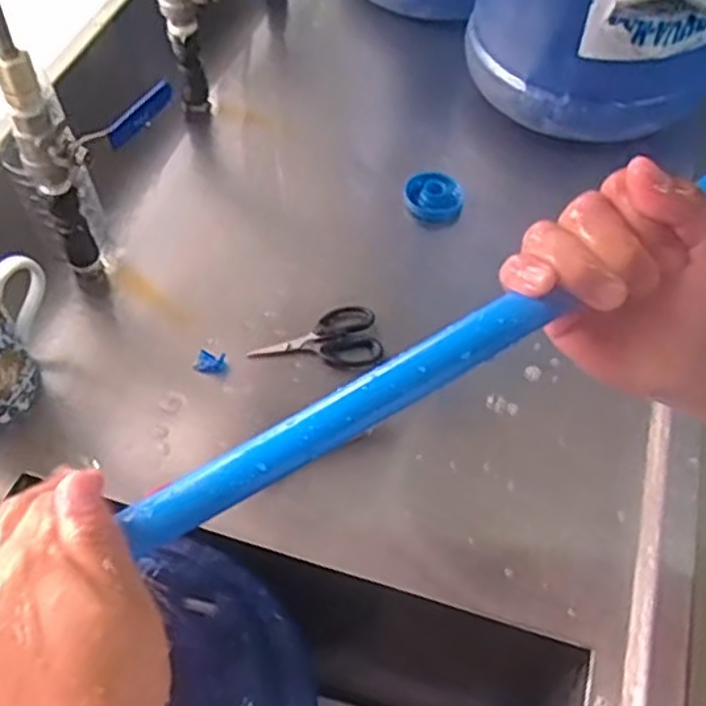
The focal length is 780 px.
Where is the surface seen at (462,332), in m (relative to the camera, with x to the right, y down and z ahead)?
(0.045, -0.008, 0.324)

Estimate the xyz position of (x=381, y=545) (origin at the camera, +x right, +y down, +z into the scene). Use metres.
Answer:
(0.020, 0.136, 0.541)

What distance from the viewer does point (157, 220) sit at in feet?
2.438

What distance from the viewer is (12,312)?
60.1 centimetres

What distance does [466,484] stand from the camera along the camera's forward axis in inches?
22.84

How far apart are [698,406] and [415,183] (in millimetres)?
434

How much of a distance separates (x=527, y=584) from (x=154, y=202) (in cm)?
49.2

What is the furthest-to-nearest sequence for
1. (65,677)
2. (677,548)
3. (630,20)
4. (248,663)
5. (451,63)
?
(451,63) → (630,20) → (677,548) → (248,663) → (65,677)

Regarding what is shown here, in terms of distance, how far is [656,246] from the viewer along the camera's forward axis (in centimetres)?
32.5

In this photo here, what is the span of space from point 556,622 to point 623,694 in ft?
0.191

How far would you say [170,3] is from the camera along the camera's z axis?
0.743 m

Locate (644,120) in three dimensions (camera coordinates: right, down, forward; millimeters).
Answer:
(289, -229, 793)

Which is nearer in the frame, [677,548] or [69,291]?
[677,548]

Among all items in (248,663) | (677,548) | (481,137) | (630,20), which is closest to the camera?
(248,663)

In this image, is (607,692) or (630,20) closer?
(607,692)

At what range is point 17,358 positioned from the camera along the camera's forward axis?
587mm

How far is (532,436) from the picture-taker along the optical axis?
0.606m

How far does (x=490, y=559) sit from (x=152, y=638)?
1.018ft

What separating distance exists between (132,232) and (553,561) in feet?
1.530

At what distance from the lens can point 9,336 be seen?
0.572m

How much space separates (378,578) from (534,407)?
19.0 centimetres

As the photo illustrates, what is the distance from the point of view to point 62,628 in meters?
0.268

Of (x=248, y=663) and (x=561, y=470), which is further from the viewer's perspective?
(x=561, y=470)
